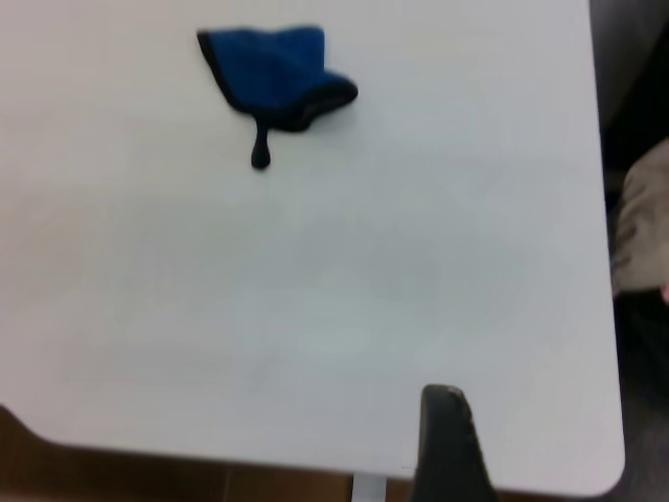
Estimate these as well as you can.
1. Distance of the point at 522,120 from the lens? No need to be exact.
About 0.54 m.
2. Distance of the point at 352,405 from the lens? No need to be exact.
About 0.45 m.
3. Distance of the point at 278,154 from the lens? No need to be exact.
About 0.52 m.
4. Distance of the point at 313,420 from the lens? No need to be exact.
About 0.45 m.
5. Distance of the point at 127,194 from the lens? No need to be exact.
About 0.51 m.
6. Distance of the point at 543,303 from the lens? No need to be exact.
About 0.48 m.
